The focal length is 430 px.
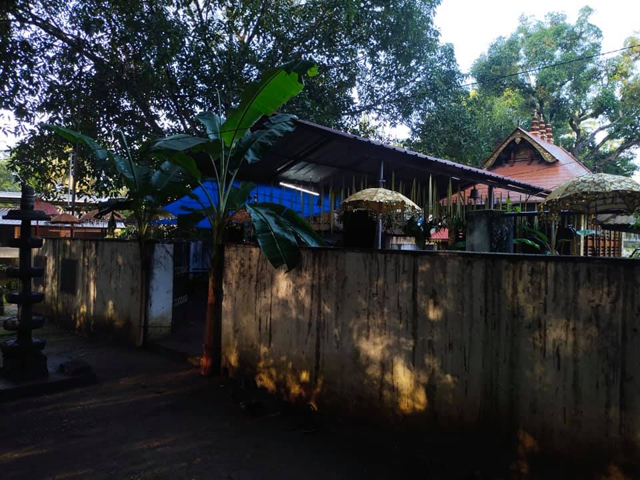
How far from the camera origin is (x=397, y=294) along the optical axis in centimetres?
360

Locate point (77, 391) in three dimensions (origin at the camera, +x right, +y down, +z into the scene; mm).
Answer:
(-2912, 1814, 5215)

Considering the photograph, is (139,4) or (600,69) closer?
(139,4)

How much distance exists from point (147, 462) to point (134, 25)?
10.6 m

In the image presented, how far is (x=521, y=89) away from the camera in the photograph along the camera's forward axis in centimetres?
2555

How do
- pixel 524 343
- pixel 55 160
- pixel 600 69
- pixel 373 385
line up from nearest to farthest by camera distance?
1. pixel 524 343
2. pixel 373 385
3. pixel 55 160
4. pixel 600 69

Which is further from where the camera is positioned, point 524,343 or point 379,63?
point 379,63

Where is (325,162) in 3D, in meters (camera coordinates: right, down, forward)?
(0.12, -1.71, 9.55)

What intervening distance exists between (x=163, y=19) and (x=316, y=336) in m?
9.99

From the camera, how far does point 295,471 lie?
3340 millimetres

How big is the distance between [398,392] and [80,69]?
1234cm

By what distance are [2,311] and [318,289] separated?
10.2m

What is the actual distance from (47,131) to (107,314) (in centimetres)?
725

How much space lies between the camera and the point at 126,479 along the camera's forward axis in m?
3.19

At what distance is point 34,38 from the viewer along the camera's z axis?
11.3 metres

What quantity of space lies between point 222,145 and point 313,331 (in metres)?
2.63

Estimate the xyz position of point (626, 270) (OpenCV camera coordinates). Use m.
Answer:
(1.80, 0.18, 2.55)

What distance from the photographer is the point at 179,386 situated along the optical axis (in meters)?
5.35

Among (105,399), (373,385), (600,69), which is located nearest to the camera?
(373,385)

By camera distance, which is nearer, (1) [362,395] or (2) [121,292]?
(1) [362,395]

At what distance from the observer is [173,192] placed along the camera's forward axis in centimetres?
598

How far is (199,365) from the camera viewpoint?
20.0 ft

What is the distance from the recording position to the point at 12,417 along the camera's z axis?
441 centimetres
